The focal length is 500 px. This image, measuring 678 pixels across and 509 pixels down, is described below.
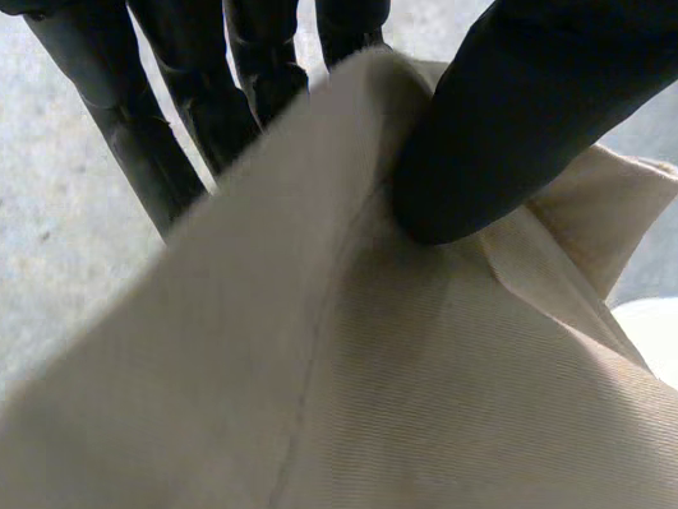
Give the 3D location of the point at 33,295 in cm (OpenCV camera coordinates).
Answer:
(-35.0, 4.7, 56.6)

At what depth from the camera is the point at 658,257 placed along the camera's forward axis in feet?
3.220

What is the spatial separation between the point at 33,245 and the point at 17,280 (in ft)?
0.141

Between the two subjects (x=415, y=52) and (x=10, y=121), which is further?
(x=415, y=52)

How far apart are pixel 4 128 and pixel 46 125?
0.044m

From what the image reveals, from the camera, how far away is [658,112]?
1026 millimetres

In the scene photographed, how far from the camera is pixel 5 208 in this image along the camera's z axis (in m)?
0.568

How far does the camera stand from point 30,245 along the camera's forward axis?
0.572 metres

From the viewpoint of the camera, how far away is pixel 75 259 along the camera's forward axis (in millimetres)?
588

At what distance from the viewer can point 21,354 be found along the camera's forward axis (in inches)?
21.76

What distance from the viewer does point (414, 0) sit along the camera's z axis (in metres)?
0.834

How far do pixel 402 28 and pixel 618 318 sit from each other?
1.950 ft

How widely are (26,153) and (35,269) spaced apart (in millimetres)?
139

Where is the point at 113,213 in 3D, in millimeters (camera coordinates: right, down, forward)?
(-278, -50, 611)

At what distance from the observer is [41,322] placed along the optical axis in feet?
1.853

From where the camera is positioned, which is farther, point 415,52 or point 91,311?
point 415,52
